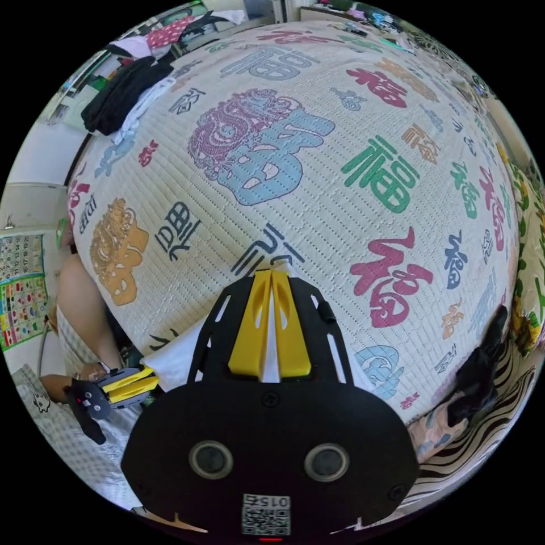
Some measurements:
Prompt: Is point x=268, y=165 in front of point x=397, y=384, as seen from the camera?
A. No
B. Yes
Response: B

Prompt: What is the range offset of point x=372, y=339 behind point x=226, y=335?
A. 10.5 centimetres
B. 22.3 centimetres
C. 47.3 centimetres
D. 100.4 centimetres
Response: A

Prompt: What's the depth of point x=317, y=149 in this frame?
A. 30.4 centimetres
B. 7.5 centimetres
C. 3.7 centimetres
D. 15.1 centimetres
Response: D

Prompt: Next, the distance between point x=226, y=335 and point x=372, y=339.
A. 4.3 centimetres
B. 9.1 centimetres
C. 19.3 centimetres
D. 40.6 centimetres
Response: C

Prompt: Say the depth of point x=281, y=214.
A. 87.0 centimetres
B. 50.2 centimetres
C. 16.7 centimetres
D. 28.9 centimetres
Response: C

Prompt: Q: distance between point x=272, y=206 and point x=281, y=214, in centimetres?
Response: 1.3 centimetres

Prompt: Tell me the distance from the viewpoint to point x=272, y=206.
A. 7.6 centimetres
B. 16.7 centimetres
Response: B

